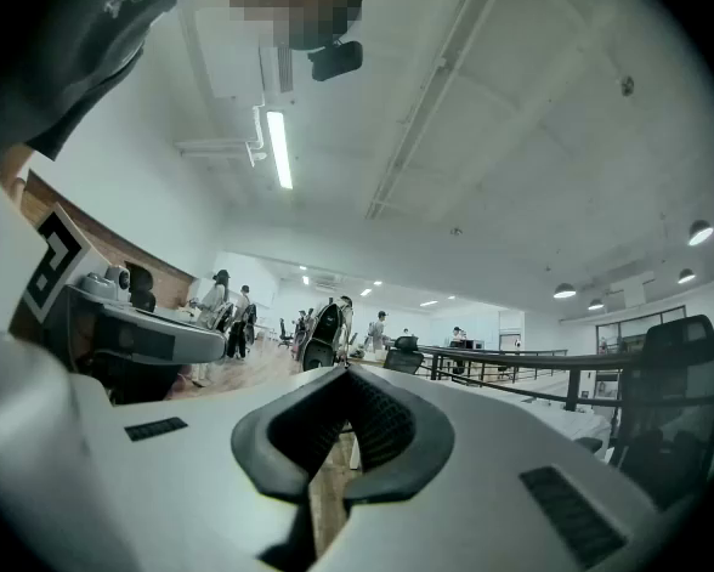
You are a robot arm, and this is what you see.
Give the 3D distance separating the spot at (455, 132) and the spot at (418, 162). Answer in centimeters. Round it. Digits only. 70
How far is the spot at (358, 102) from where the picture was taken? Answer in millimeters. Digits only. 1512
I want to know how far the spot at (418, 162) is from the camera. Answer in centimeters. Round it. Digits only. 232
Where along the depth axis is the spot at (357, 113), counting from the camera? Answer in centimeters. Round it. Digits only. 165
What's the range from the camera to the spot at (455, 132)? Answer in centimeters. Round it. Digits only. 174
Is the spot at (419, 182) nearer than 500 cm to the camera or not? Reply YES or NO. YES
